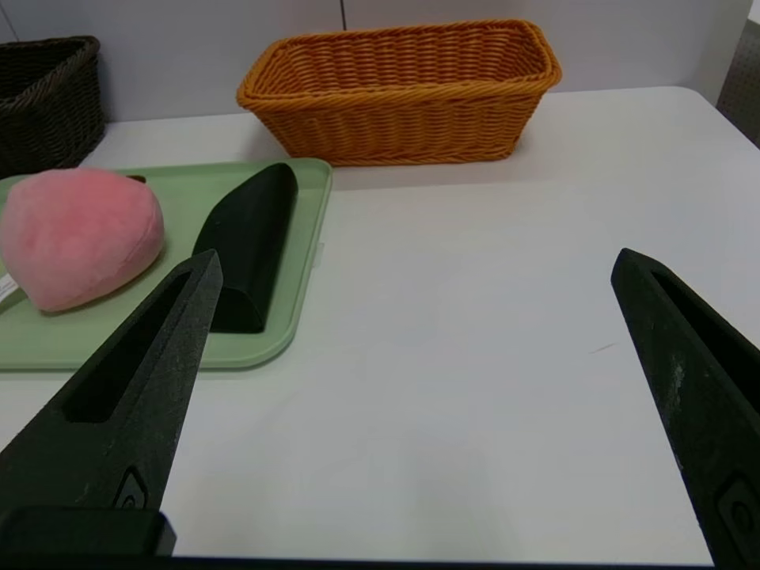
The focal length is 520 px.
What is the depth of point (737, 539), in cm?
7.4
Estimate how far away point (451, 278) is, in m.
0.375
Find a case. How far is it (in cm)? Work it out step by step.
Location: (248, 241)
Endpoints: (199, 235), (281, 256)
Size in the image = √((281 − 199)² + (256 − 235)²) = 85 px
Real size ≈ 6.6 cm
Distance = focal length × real size / size in the image = 520 × 6.6 / 85 = 40.4 cm
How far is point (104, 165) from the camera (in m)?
0.583
